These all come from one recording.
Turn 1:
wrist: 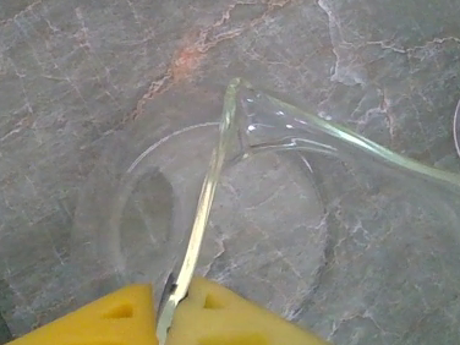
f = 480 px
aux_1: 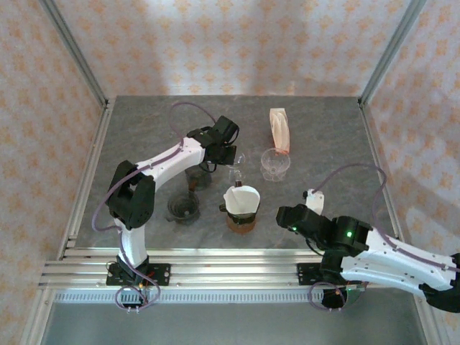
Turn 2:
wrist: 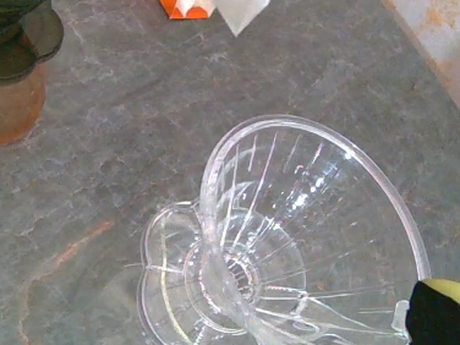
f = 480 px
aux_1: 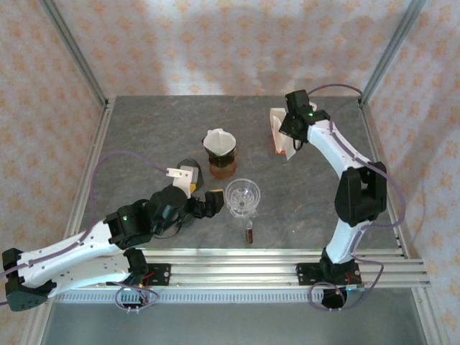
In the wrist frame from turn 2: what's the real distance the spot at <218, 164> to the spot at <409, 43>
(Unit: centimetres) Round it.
around 62 cm
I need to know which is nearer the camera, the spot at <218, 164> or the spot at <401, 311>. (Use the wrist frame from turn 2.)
the spot at <218, 164>
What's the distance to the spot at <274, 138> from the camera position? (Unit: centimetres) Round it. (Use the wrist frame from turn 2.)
around 21 cm
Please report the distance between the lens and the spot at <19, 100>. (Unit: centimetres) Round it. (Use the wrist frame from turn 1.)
around 17 cm
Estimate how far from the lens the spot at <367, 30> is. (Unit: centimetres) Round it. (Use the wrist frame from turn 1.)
around 20 cm
